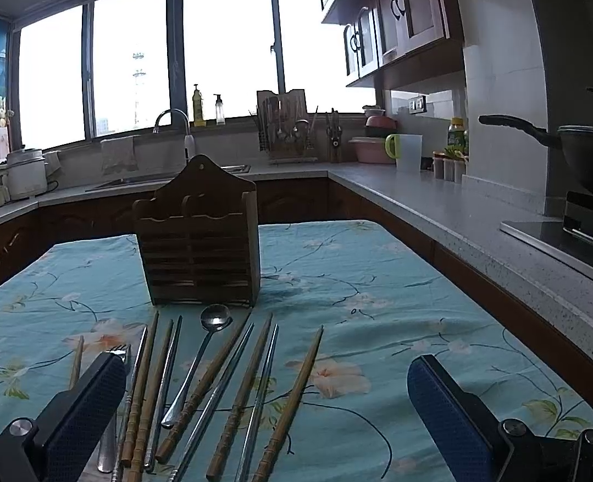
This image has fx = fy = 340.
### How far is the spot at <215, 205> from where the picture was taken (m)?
Roughly 0.427 meters from the viewpoint.

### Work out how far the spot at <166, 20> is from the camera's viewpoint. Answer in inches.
That's 69.0 inches.

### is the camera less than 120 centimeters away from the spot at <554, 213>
Yes

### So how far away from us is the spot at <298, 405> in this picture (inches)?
Approximately 9.5 inches.

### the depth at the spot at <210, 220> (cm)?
The spot at <210, 220> sits about 37.3 centimeters away.

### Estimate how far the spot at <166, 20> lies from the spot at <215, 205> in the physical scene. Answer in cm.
approx 206.2 centimeters

